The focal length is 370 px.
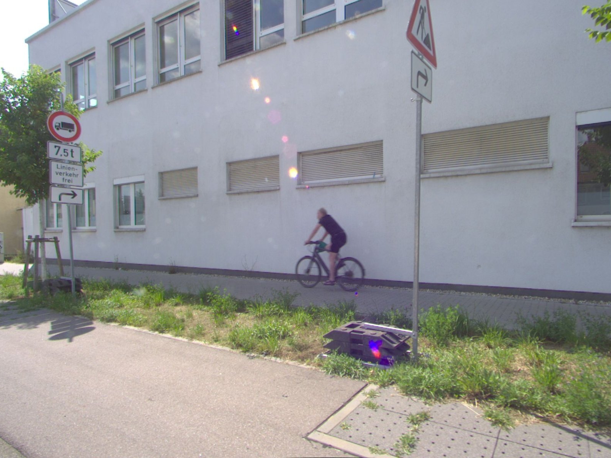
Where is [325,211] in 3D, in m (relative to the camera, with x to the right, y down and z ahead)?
(0.50, -0.41, 9.26)

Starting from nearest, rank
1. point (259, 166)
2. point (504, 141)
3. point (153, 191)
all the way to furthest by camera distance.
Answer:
1. point (504, 141)
2. point (259, 166)
3. point (153, 191)

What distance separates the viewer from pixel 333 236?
8506 millimetres

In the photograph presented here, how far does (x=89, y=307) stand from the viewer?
6931 millimetres

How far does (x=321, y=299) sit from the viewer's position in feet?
23.7

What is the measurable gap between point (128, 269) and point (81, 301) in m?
7.13

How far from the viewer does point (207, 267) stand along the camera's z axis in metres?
11.7

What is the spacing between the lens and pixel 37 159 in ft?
31.3

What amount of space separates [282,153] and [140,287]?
4.64 m

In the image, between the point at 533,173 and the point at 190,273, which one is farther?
the point at 190,273

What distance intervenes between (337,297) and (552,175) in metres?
4.46

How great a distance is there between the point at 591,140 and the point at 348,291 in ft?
25.3

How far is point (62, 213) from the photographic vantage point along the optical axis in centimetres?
1912

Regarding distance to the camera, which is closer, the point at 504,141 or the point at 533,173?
the point at 533,173

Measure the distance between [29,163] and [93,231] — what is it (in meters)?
7.19

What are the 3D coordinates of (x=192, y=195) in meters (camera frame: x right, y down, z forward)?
(-3.53, -1.01, 12.04)

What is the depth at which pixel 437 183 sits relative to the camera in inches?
299

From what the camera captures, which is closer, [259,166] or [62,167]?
[62,167]

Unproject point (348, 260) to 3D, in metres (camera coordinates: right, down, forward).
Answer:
(0.94, 0.65, 8.07)

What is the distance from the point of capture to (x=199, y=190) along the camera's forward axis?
11870 mm

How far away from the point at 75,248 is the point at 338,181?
507 inches

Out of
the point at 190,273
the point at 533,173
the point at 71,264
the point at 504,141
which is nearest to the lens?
the point at 533,173

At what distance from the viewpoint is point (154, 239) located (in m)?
13.3
